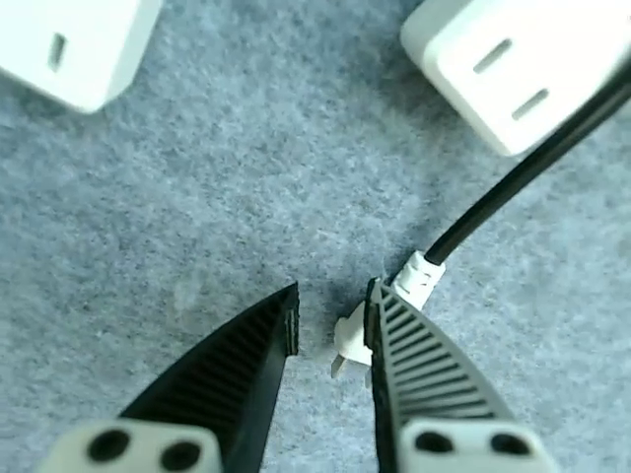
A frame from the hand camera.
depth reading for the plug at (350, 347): 14 cm
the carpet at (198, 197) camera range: 11 cm
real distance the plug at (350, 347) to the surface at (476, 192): 6 cm
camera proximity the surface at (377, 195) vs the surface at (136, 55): The surface at (136, 55)
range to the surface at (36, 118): 10 cm
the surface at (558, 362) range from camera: 15 cm
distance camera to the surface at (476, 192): 11 cm
